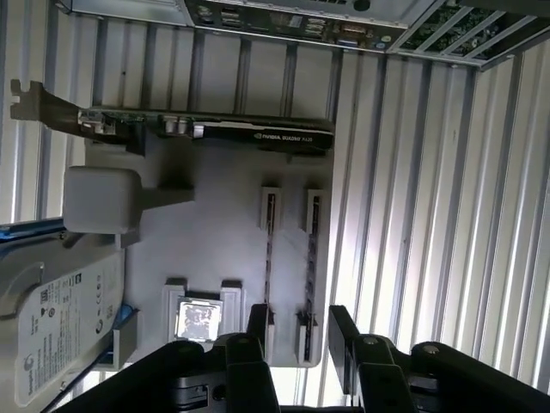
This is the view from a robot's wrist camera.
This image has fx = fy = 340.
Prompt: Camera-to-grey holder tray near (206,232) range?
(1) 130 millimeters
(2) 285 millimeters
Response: (2) 285 millimeters

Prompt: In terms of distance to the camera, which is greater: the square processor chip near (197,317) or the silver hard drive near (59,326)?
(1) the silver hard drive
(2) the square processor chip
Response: (2) the square processor chip

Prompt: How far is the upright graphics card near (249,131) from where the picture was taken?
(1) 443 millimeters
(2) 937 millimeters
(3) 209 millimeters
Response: (3) 209 millimeters

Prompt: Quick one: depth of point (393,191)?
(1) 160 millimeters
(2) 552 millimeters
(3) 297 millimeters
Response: (3) 297 millimeters

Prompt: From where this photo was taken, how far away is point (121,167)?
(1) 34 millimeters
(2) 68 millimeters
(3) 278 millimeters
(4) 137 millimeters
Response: (3) 278 millimeters

